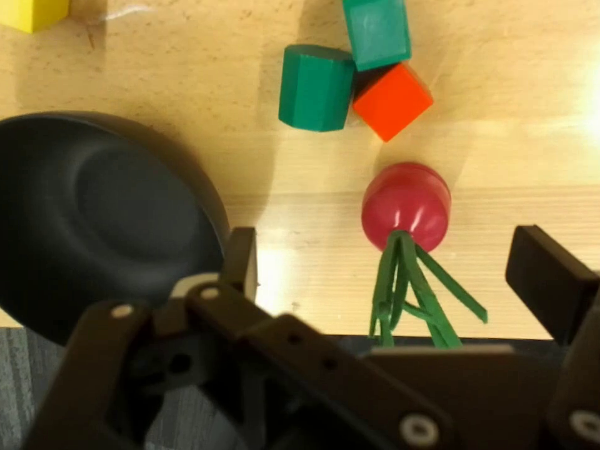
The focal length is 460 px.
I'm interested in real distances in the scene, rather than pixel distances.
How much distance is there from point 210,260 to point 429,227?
16.7 centimetres

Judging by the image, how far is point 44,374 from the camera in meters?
1.702

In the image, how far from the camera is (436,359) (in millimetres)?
93

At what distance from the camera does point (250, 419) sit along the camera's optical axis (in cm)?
10.1

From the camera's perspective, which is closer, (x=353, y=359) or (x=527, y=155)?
(x=353, y=359)

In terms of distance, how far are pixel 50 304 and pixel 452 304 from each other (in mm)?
305

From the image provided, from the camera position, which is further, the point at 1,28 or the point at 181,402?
the point at 181,402

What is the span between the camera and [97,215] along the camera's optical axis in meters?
0.365

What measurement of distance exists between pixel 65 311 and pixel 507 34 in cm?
36.1

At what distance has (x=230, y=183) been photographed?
1.092ft

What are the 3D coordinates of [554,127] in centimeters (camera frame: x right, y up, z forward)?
(15.5, 5.9, 27.6)

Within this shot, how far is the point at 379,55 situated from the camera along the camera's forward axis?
24.4cm

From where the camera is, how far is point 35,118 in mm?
268

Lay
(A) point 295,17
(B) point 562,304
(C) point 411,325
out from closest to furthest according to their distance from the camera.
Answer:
(B) point 562,304
(A) point 295,17
(C) point 411,325

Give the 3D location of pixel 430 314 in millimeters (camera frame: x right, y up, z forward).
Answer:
(68, -46, 235)

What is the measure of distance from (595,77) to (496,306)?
166mm

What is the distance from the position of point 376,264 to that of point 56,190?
250mm

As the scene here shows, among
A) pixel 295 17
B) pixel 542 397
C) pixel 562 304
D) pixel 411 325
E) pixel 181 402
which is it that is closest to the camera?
pixel 542 397

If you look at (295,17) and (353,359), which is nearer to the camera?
(353,359)

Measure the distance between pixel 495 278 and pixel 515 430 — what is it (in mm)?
275

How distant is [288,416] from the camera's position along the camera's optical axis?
0.276 ft

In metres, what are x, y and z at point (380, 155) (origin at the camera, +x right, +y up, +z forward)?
(0.054, 0.046, 0.305)

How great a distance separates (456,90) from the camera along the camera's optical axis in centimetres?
28.0
